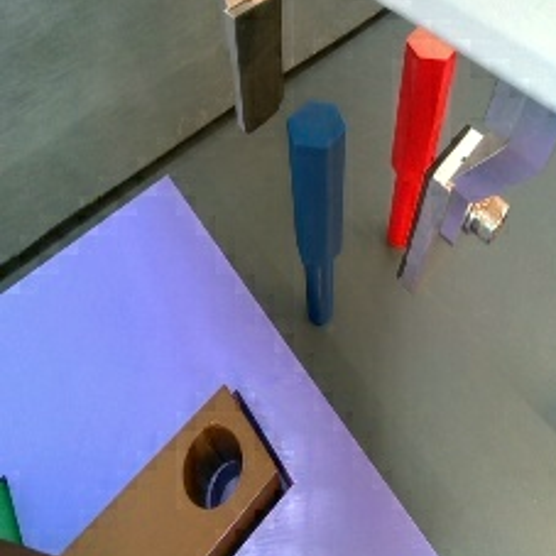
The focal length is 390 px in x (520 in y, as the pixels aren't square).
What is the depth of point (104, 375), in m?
0.150
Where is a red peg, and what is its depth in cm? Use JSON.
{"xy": [429, 64], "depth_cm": 16.3}
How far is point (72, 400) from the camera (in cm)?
14.6
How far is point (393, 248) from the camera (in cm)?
24.2
